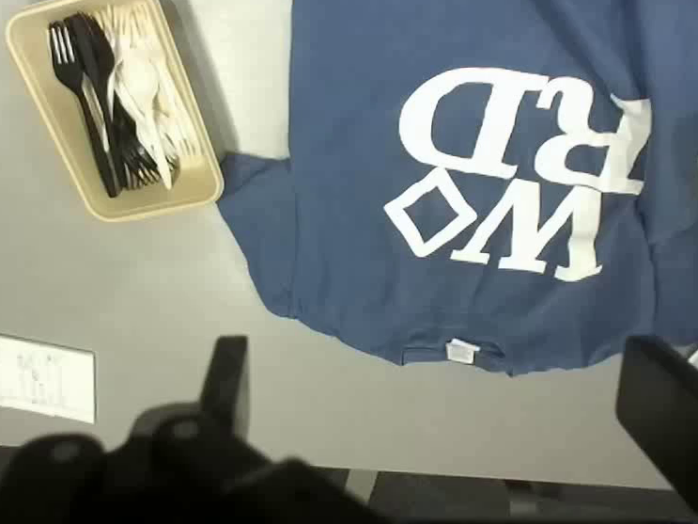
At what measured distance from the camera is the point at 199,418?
116mm

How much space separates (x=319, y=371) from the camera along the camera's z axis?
88.6 cm

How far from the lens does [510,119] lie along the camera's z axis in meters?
0.680

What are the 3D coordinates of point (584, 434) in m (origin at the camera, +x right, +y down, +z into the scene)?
(0.305, 0.224, 0.920)

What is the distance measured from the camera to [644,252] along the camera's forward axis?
743 mm

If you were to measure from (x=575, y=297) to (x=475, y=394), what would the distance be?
189 mm

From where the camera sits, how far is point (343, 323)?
2.709ft

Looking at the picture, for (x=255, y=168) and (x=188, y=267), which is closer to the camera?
(x=255, y=168)

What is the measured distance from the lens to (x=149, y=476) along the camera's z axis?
10.9 centimetres

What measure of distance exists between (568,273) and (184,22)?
0.476m

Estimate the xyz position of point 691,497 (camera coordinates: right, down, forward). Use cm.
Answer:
(6.5, 4.5, 13.7)

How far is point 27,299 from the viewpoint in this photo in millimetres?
847

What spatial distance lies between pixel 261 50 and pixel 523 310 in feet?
1.345

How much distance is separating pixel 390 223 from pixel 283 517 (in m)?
0.672

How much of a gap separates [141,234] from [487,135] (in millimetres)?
396

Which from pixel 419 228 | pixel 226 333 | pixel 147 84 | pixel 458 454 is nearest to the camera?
pixel 147 84

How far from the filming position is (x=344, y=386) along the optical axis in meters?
0.899

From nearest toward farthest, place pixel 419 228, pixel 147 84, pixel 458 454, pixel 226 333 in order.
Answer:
1. pixel 147 84
2. pixel 419 228
3. pixel 226 333
4. pixel 458 454

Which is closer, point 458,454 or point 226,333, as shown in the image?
point 226,333

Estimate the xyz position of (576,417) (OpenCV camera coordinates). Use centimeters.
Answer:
(28.9, 19.9, 90.3)

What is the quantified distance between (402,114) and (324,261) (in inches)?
7.52

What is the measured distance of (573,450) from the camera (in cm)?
93.7
